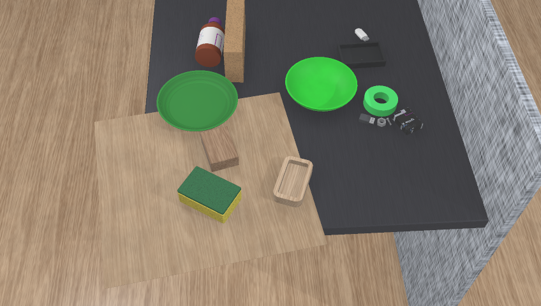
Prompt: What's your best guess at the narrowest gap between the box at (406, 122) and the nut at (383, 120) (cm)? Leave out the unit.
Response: 1.8

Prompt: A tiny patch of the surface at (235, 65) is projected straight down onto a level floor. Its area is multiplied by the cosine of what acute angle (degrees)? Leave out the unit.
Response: 90

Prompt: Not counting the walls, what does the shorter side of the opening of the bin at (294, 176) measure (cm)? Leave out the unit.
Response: 3.9

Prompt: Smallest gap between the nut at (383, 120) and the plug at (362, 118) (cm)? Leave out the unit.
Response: 0.5

